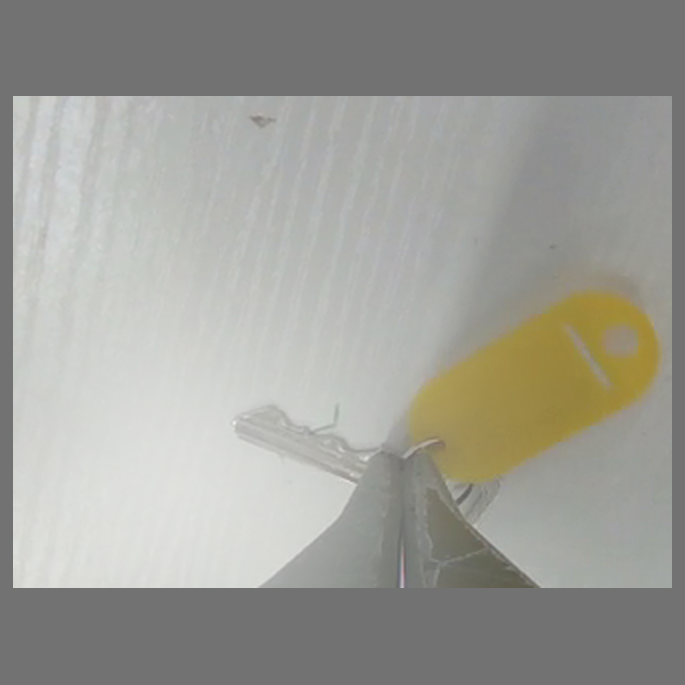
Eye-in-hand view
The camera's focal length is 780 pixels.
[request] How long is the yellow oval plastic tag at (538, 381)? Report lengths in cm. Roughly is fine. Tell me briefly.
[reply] The estimate for the length of the yellow oval plastic tag at (538, 381) is 4 centimetres.
